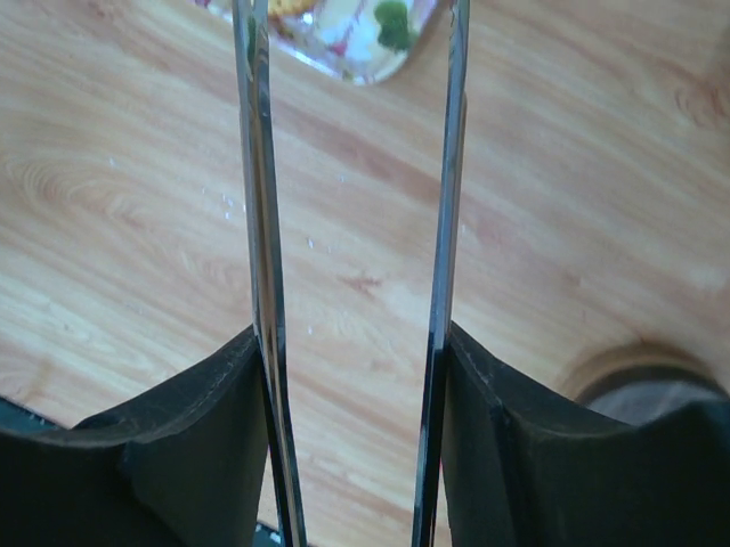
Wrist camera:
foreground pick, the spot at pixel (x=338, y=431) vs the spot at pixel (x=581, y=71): The spot at pixel (x=581, y=71)
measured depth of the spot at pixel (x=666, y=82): 22.2 cm
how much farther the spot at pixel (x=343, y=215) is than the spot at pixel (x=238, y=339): 13.8 cm
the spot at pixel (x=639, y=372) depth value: 25.0 cm
